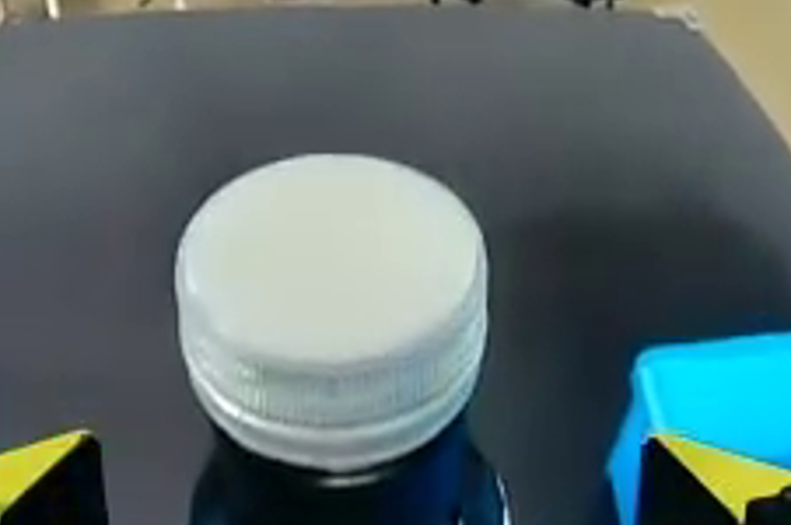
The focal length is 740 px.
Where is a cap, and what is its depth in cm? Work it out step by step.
Location: (330, 278)
Edge pixels: (180, 313), (484, 313)
Size in the image = 484 - 180 = 304 px
True size ~ 3.7 cm
Distance = focal length * true size / size in the image = 740 * 3.7 / 304 = 9.0 cm
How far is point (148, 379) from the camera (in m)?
0.315
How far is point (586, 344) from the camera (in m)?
0.335
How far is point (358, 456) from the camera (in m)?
0.086
